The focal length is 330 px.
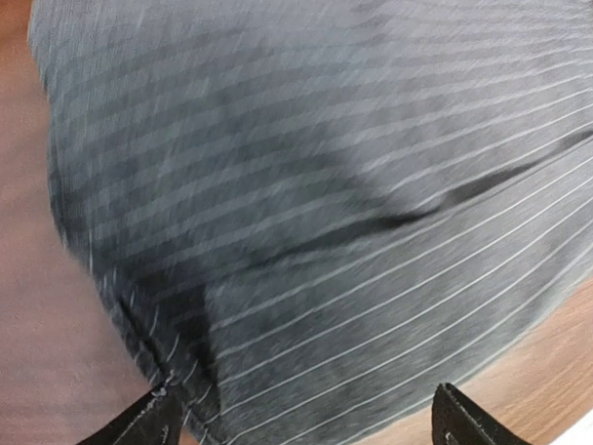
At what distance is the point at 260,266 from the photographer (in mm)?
128

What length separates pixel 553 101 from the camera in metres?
0.162

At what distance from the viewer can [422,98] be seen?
143 mm

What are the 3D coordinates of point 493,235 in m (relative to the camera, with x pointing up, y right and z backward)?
(-0.006, 0.098, -0.144)

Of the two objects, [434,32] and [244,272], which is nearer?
[244,272]

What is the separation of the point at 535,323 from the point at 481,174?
0.302 ft

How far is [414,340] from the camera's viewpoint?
13.3cm

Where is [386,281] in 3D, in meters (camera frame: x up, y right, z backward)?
(-0.025, 0.039, -0.135)

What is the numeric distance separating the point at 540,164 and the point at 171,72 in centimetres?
20.2

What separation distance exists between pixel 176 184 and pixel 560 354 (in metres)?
0.244

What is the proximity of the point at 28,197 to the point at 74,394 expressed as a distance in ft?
0.311

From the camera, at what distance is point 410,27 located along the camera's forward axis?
5.74 inches

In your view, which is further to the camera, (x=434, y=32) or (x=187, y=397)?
(x=434, y=32)

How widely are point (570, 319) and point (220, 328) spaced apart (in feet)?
0.701

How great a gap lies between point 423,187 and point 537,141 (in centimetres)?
9.3

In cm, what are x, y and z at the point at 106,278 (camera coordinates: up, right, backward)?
(-2.2, -7.8, -11.8)

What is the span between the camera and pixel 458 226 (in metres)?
0.141

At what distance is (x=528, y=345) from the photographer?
0.492 ft

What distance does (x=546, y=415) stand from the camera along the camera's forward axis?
0.150 meters

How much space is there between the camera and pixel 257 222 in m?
0.129

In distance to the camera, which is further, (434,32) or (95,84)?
(434,32)
